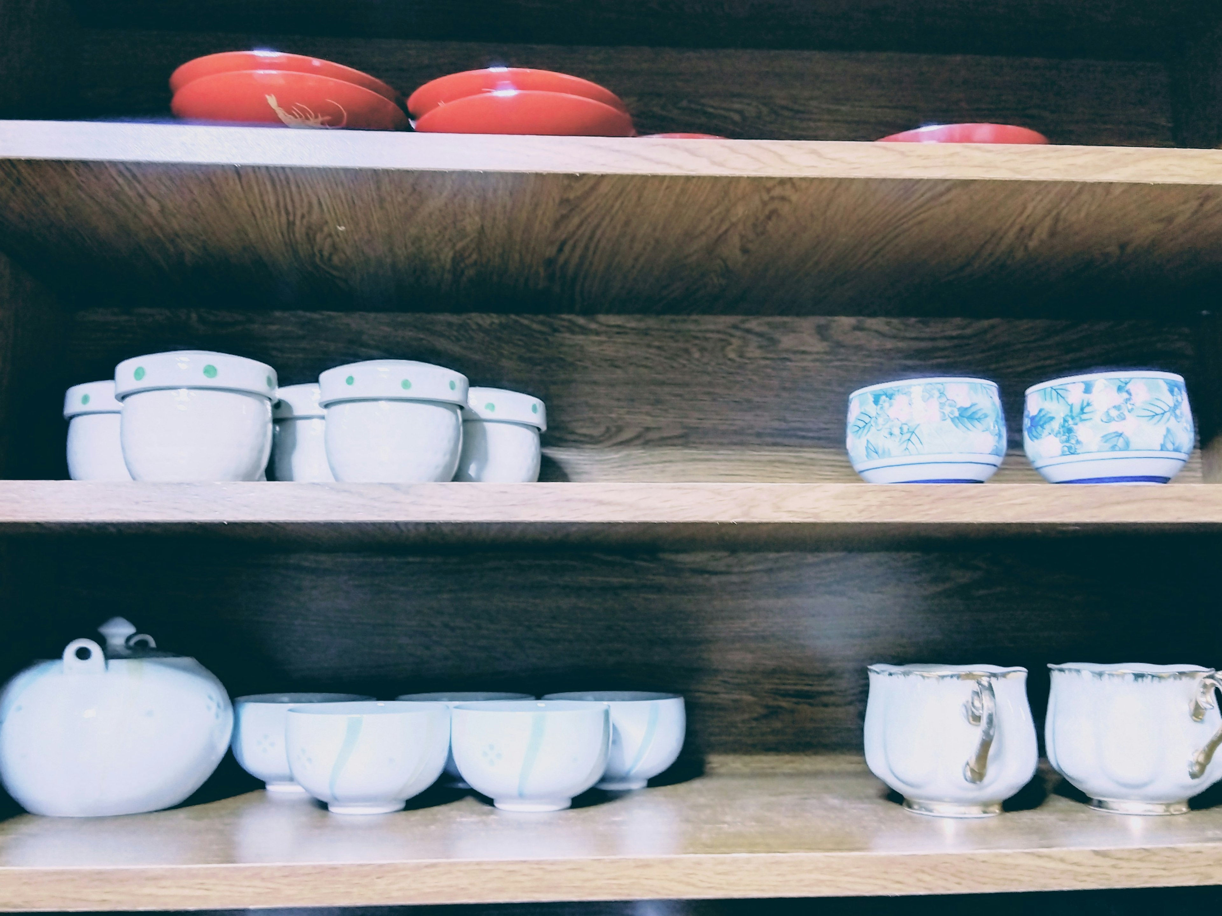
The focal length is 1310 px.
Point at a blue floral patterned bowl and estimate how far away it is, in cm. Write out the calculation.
Position in the image: (1108, 428)
Opposite edges: (1023, 430), (1191, 424)
Size in pixels = √((1191 − 1023)² + (430 − 424)²) = 168 px
True size ≈ 9.1 cm
Depth = focal length × true size / size in pixels = 1310 × 9.1 / 168 = 71.0 cm
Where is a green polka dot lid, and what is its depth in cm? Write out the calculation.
Position in the image: (194, 373)
Opposite edges: (115, 371), (275, 374)
Size in pixels = √((275 − 115)² + (374 − 371)²) = 160 px
True size ≈ 8.3 cm
Depth = focal length × true size / size in pixels = 1310 × 8.3 / 160 = 68.0 cm
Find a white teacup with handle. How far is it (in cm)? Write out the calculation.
Position in the image: (950, 735)
Opposite edges: (865, 709), (1035, 764)
Size in pixels = √((1035 − 865)² + (764 − 709)²) = 179 px
True size ≈ 9.4 cm
Depth = focal length × true size / size in pixels = 1310 × 9.4 / 179 = 68.8 cm
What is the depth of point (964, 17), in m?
0.86
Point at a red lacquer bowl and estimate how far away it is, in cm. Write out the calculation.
Position in the image: (287, 101)
Opposite edges: (175, 94), (402, 111)
Size in pixels = √((402 − 175)² + (111 − 94)²) = 228 px
True size ≈ 12.1 cm
Depth = focal length × true size / size in pixels = 1310 × 12.1 / 228 = 69.5 cm
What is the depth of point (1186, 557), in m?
0.87
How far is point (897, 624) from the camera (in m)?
0.85
